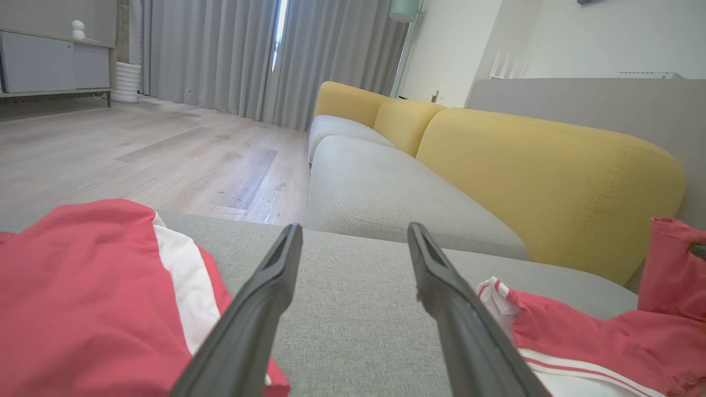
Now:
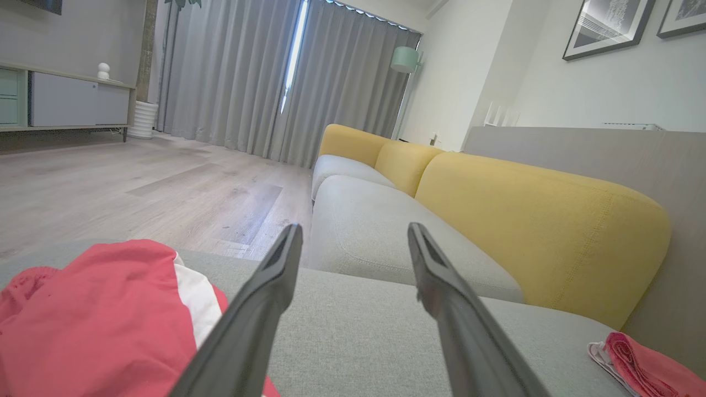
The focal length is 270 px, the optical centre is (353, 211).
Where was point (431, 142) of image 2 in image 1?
[433, 98]
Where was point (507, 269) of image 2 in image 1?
[512, 228]
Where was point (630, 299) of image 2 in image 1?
[637, 256]
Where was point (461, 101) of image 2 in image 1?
[466, 52]
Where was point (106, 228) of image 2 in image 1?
[96, 196]
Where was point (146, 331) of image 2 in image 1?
[116, 299]
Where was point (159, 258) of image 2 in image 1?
[135, 219]
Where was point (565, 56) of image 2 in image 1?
[579, 0]
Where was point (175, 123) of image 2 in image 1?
[161, 86]
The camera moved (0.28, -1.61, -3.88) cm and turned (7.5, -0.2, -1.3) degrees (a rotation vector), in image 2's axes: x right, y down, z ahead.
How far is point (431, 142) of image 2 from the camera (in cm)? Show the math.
Same point in image 1: (433, 98)
Lens distortion: small
With the camera's turn undone = (433, 98) rotated by (-7.5, 0.2, 1.3) degrees = (433, 139)
Shift in y = 139 - 142 = -3 px, too small to triangulate
Estimated depth ≈ 241.1 cm
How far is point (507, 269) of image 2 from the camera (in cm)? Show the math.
Same point in image 1: (512, 228)
Lens distortion: small
With the camera's turn undone = (512, 228) rotated by (-7.5, 0.2, 1.3) degrees = (515, 268)
Shift in x = 515 - 507 = 8 px, too small to triangulate
Estimated depth ≈ 86.0 cm
